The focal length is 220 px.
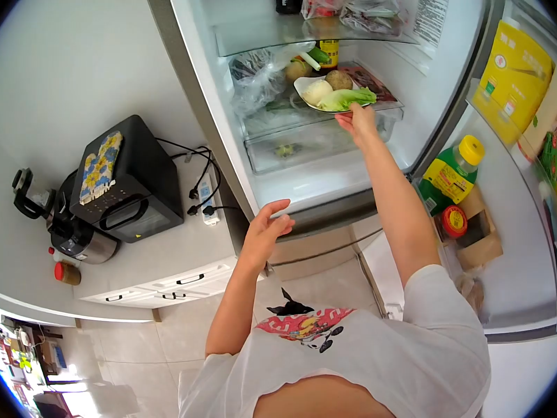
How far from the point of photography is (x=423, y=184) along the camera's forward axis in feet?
1.387

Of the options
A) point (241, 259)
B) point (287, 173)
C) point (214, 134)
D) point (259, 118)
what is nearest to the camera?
point (214, 134)

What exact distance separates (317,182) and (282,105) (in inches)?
9.23

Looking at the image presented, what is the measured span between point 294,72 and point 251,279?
1.678ft

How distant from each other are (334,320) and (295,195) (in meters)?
0.291

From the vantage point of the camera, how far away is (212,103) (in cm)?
22.6

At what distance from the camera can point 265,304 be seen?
127.7 cm

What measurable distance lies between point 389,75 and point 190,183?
2.581 feet

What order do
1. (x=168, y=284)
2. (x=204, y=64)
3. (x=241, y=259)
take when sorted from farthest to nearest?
1. (x=168, y=284)
2. (x=241, y=259)
3. (x=204, y=64)

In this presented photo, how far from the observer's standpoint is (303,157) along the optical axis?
58.1 centimetres

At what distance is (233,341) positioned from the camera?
0.325 meters

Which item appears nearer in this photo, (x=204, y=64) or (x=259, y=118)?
(x=204, y=64)

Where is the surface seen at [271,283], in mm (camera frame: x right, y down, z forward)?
(-46, 476, 1326)

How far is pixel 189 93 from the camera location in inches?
8.03

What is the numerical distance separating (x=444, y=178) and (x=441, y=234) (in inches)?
4.67

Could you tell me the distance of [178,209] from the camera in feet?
2.224

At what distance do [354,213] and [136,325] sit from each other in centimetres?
163.9

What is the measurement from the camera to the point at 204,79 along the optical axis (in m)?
0.193

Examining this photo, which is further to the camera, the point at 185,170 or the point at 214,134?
the point at 185,170

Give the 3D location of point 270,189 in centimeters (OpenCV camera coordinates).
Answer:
(-1.8, -4.5, 51.1)

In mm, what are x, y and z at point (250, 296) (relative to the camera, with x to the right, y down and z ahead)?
(-50, 154, 353)

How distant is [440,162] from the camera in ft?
1.090

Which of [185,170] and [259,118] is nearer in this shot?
[259,118]
